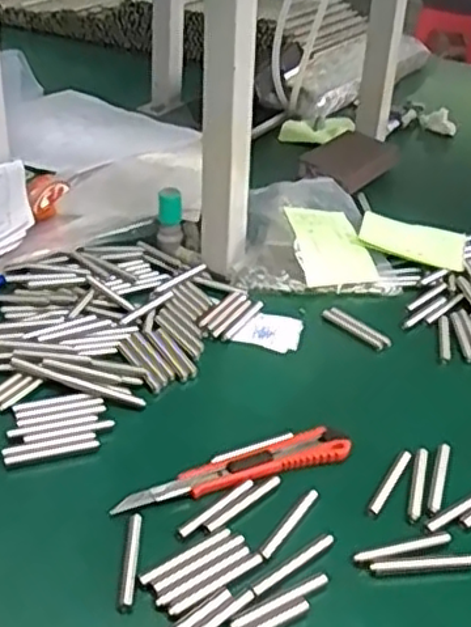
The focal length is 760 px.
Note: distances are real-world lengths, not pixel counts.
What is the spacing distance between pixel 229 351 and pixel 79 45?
102.7 cm

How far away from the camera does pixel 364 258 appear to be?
0.699 meters

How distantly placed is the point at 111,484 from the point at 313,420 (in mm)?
144

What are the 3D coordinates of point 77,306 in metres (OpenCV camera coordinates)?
(-0.128, -0.006, 0.620)

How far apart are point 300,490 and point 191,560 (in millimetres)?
83

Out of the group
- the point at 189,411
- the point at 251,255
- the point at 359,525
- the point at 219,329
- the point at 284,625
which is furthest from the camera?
the point at 251,255

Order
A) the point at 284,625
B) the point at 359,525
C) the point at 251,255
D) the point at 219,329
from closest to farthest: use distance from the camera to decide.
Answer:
1. the point at 284,625
2. the point at 359,525
3. the point at 219,329
4. the point at 251,255

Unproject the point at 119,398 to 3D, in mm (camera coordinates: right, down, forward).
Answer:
(-81, 59, 542)

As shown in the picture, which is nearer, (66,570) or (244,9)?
(66,570)

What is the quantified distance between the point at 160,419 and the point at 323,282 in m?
0.219

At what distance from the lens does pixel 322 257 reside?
2.253 feet

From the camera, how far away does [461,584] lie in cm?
43.2

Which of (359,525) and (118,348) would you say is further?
(118,348)

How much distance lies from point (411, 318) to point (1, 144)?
483mm

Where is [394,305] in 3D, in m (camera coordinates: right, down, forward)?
(0.137, -0.007, 0.663)

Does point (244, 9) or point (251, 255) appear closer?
point (244, 9)

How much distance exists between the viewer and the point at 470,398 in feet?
1.852

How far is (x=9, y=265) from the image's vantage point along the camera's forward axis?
0.677m

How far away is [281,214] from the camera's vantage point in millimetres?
712

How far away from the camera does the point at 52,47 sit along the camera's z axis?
1453 mm

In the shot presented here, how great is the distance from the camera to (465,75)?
124.5cm

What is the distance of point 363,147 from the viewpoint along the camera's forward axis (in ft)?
2.963

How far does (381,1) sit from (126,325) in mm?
498
